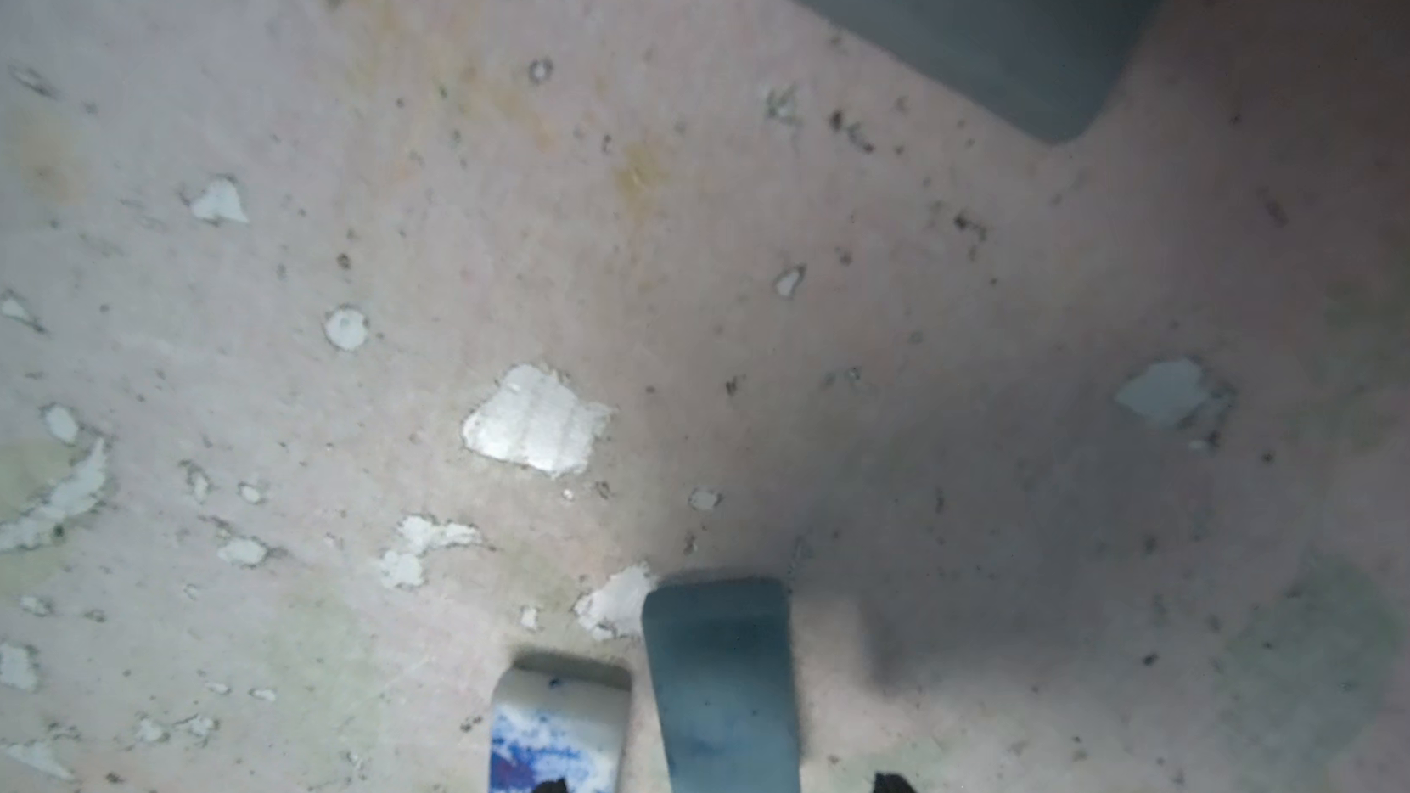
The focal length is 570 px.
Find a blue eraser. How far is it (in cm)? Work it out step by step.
Location: (718, 625)
Endpoints: (656, 705), (795, 693)
Apparent span = sqrt((795 - 656)**2 + (705 - 693)**2) = 140 px
True span ~ 2.5 cm
Distance = focal length * true span / apparent span = 570 * 2.5 / 140 = 10.2 cm
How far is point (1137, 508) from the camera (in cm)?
9.7
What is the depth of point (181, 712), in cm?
12.2
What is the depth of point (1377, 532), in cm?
9.6
